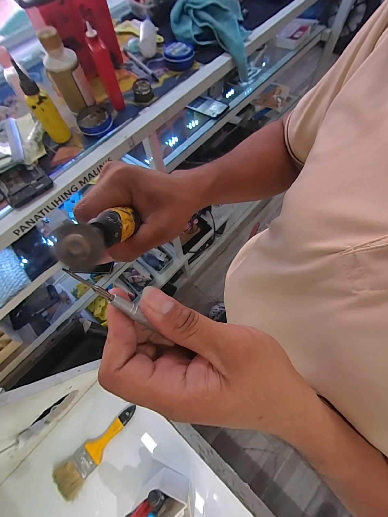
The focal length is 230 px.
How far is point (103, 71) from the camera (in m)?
0.39
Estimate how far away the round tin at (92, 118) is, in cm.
42.9
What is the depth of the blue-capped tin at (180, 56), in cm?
49.3
